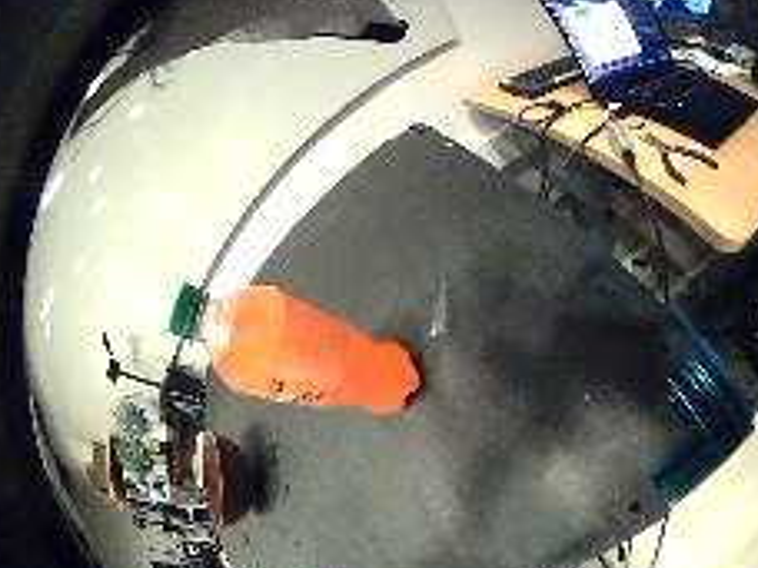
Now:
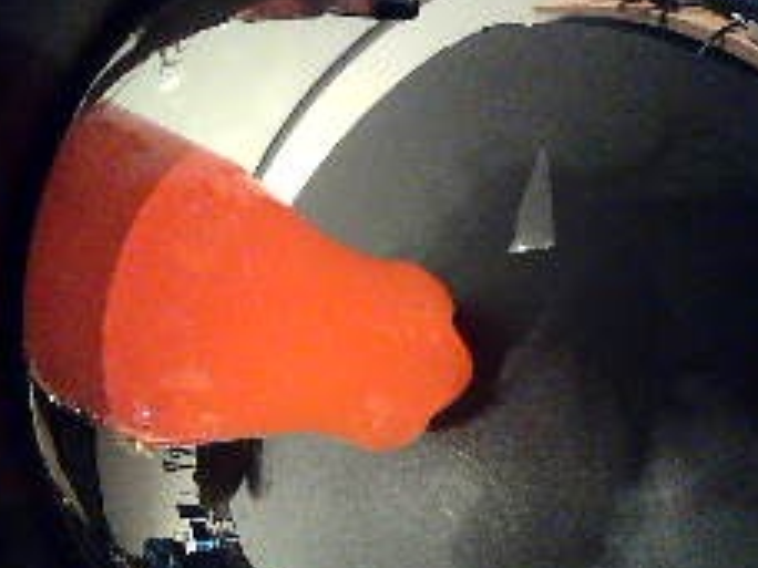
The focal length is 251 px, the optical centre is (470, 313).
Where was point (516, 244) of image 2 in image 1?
[432, 330]
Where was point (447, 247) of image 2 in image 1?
[404, 328]
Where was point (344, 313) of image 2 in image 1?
[383, 362]
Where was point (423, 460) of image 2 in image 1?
[404, 421]
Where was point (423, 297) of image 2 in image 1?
[400, 354]
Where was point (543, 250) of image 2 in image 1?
[442, 331]
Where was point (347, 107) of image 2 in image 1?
[310, 189]
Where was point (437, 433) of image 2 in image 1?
[408, 407]
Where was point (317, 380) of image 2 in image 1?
[379, 378]
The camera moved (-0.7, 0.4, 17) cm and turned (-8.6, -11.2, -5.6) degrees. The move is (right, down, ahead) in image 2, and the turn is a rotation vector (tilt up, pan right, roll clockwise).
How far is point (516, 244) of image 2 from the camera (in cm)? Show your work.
Same point in image 1: (432, 330)
Lens distortion: small
With the camera's turn undone = (432, 330) rotated by (8.6, 11.2, 5.6) degrees = (482, 291)
Disparity in y = 291 - 244 = 47 px
Pixels from centre = 291 - 313 = -22 px
Depth = (focal length × move down - pixels from centre × move ahead) / disparity = (251 × 0.4 - (-22) × 17) / 47 = (100.4 - (-374)) / 47 = 474.4 / 47 = 10.1 cm
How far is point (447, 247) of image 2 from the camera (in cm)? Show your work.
Same point in image 1: (404, 328)
Lens distortion: small
With the camera's turn undone = (404, 328) rotated by (8.6, 11.2, 5.6) degrees = (455, 286)
Disparity in y = 286 - 247 = 39 px
Pixels from centre = 286 - 313 = -27 px
Depth = (focal length × move down - pixels from centre × move ahead) / disparity = (251 × 0.4 - (-27) × 17) / 39 = (100.4 - (-459)) / 39 = 559.4 / 39 = 14.3 cm
